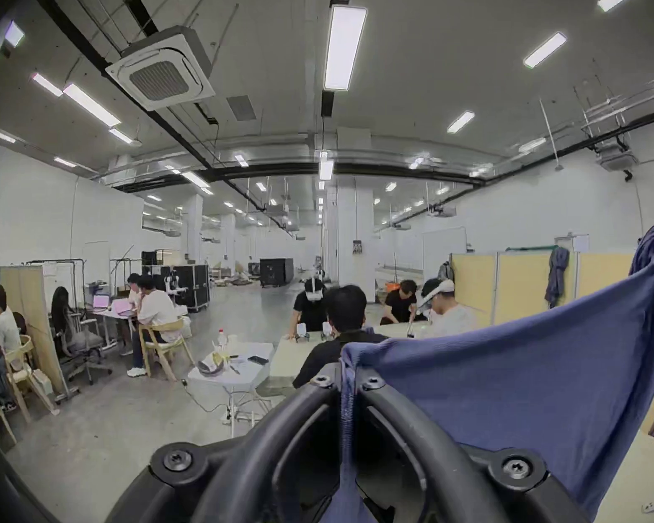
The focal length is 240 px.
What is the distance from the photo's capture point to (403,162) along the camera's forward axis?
6339 mm

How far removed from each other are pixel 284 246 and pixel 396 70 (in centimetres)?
600.2

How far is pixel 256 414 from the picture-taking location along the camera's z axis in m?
1.662

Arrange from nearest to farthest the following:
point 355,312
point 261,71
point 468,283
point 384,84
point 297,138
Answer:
1. point 355,312
2. point 468,283
3. point 261,71
4. point 384,84
5. point 297,138

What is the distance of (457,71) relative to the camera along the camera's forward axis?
3352mm

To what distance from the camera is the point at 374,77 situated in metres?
4.028

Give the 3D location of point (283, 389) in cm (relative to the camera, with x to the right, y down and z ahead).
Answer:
(-34.5, 95.2, 161.1)

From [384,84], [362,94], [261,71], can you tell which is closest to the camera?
[261,71]

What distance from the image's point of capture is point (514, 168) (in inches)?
209.27

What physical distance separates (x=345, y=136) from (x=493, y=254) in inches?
220.23

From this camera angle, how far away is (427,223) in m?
7.990

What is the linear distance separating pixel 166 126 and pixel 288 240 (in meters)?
5.212

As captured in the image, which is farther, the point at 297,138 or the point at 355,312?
the point at 297,138

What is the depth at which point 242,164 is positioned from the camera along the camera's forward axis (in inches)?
227.98

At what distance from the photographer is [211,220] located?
7.320 metres

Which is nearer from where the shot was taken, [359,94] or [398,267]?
[359,94]

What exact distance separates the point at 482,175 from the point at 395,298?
20.559ft

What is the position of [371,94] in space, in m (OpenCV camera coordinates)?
(0.946, -3.951, 4.675)

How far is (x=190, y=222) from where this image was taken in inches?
257.43

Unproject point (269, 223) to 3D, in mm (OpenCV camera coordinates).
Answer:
(-1941, -1249, 7778)

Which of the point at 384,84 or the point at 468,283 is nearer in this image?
the point at 468,283

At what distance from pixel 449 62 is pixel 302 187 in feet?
18.442

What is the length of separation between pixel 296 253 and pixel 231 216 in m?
2.516
